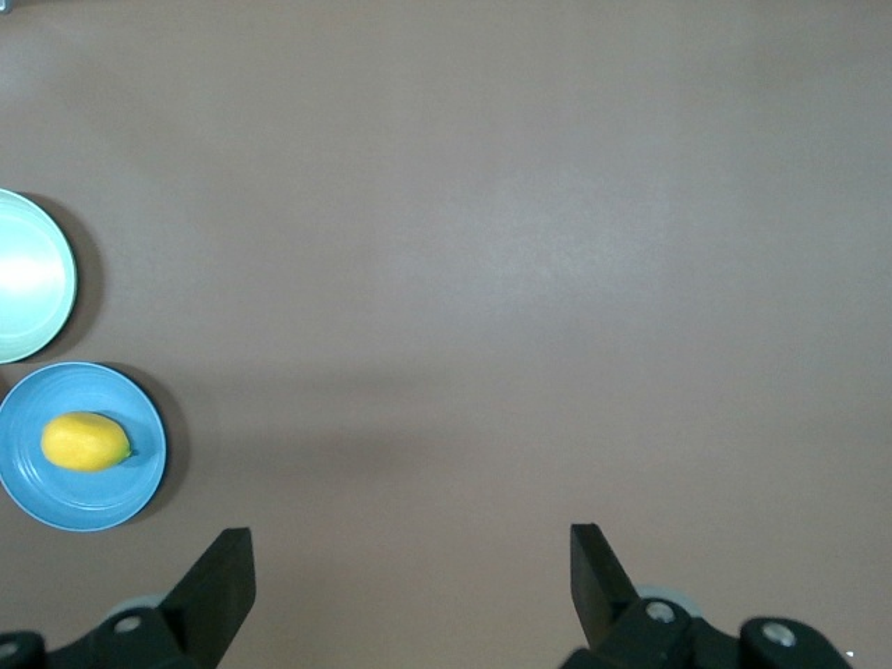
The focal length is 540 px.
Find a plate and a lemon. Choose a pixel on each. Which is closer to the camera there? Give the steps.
Plate: at (84, 505), depth ≈ 63.6 cm
Lemon: at (85, 442), depth ≈ 57.6 cm
Depths: 57.6 < 63.6
Closer: lemon
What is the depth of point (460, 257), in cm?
61.5
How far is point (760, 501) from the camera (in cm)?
62.7
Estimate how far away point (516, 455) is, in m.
0.629
